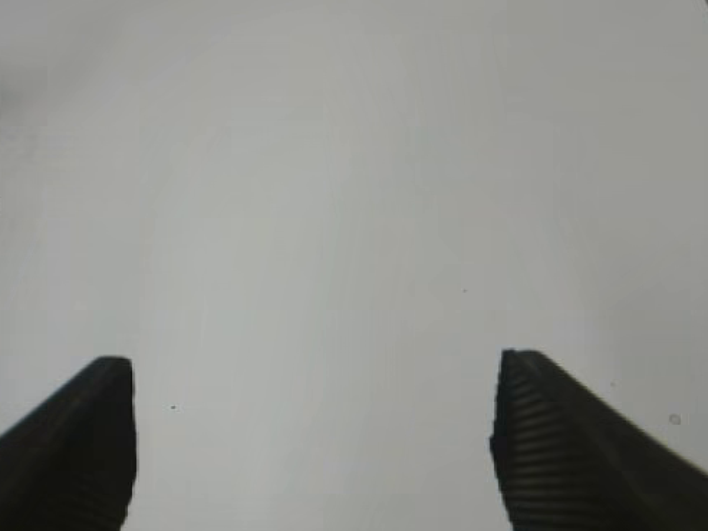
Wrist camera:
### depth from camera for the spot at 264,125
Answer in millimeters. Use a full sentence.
The z-distance from the camera to the spot at 264,125 is 474mm.

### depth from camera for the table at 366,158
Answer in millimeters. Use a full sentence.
The z-distance from the camera to the table at 366,158 is 464mm.

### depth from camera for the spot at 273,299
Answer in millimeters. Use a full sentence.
The z-distance from the camera to the spot at 273,299 is 395mm.

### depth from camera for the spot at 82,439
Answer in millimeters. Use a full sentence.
The z-distance from the camera to the spot at 82,439 is 94mm.

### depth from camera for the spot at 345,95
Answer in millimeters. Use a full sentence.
The z-distance from the camera to the spot at 345,95 is 498mm.

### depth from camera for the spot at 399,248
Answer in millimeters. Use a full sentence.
The z-distance from the camera to the spot at 399,248 is 423mm.

